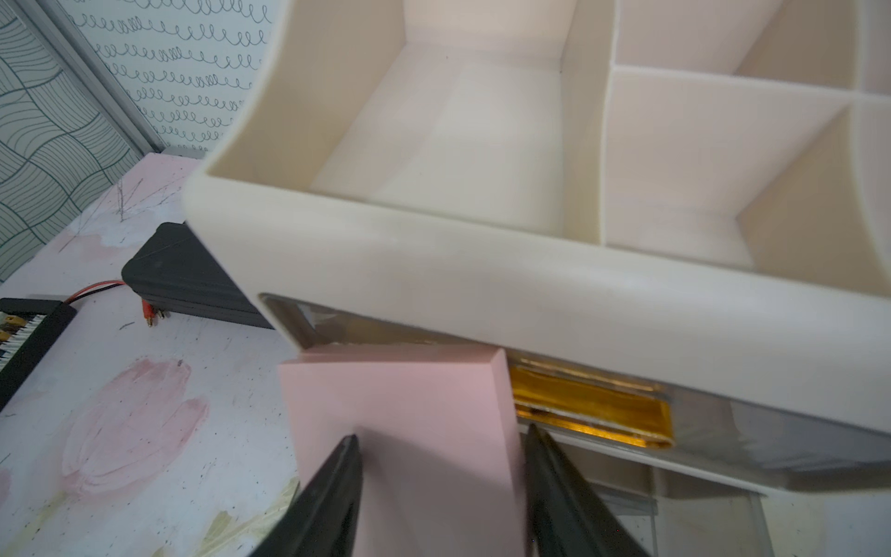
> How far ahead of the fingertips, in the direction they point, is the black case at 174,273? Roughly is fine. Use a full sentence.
Along the tool axis, the black case at 174,273 sits beyond the tool tip by 19 centimeters.
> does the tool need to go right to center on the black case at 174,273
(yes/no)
No.
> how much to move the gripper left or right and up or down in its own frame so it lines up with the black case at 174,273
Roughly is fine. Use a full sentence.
The sideways and vertical offset from the gripper's axis to the black case at 174,273 is 24 centimeters left and 4 centimeters down.
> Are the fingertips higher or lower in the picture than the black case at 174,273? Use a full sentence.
The fingertips are lower in the picture.
